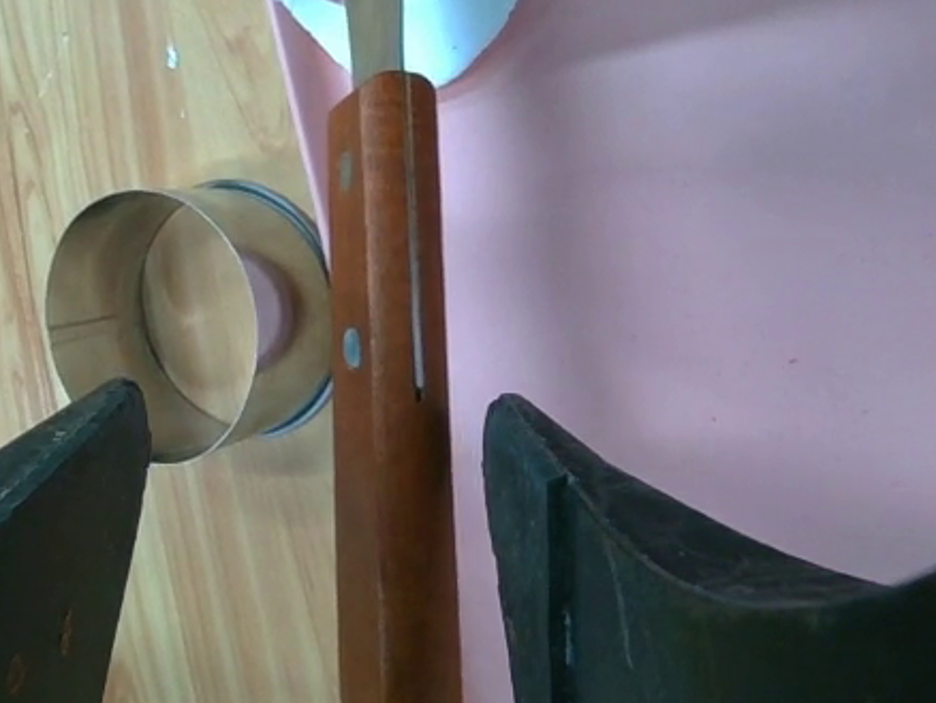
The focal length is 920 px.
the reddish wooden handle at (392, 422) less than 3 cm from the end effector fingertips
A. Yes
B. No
A.
